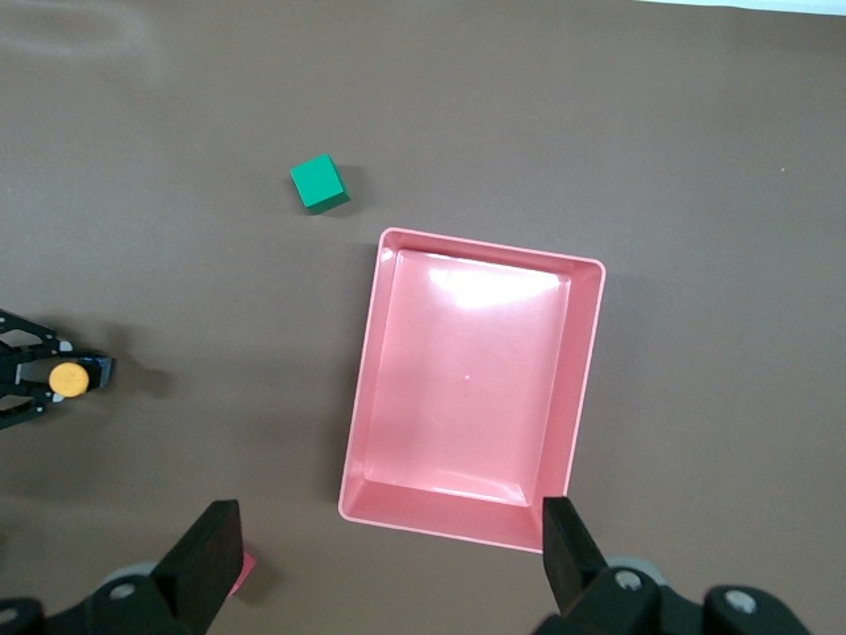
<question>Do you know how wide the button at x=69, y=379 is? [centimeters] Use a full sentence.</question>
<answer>The button at x=69, y=379 is approximately 4.5 cm in width.</answer>
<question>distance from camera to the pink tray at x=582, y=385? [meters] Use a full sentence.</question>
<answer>The distance between the lens and the pink tray at x=582, y=385 is 0.543 m.</answer>
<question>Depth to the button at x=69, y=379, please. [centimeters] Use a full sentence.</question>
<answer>Relative to the camera, the button at x=69, y=379 sits at a depth of 58.7 cm.</answer>
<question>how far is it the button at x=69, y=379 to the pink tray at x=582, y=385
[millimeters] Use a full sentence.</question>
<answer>The real-world distance between the button at x=69, y=379 and the pink tray at x=582, y=385 is approximately 581 mm.</answer>
